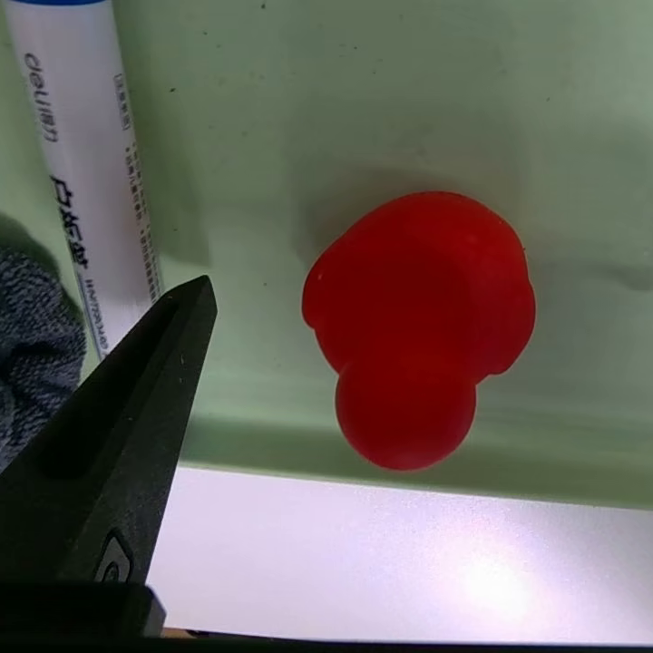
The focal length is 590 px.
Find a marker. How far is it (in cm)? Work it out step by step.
Pixel: (78, 171)
Opposite edges: (51, 179), (138, 157)
Size in pixels = √((138 − 51)² + (179 − 157)²) = 90 px
True size ≈ 1.6 cm
Depth = focal length × true size ÷ size in pixels = 590 × 1.6 ÷ 90 = 10.5 cm
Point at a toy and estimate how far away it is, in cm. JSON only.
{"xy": [420, 323], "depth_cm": 10.4}
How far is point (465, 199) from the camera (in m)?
0.110
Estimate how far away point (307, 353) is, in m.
0.149
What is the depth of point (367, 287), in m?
0.106
